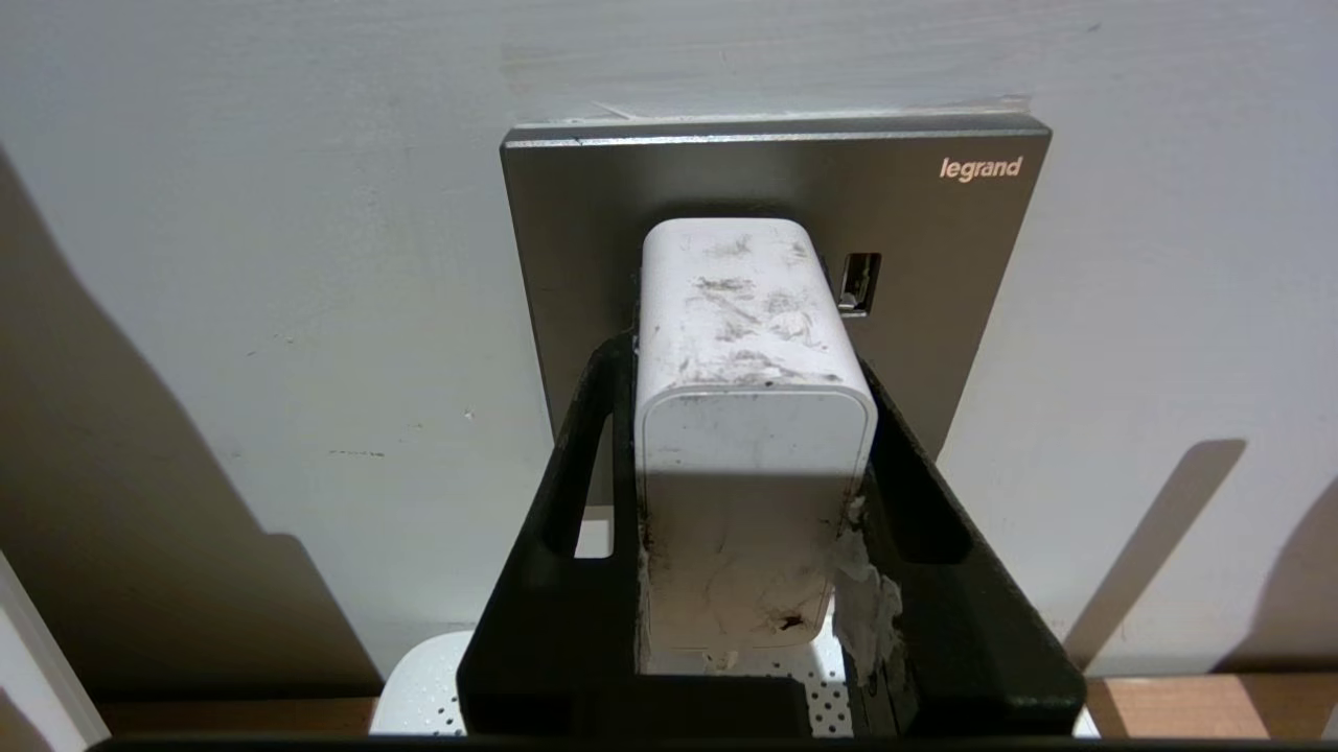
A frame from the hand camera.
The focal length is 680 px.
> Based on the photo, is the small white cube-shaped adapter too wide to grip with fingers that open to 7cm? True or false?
False
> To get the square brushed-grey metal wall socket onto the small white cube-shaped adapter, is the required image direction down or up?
Down
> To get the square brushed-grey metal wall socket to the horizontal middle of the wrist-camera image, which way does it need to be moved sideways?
Left
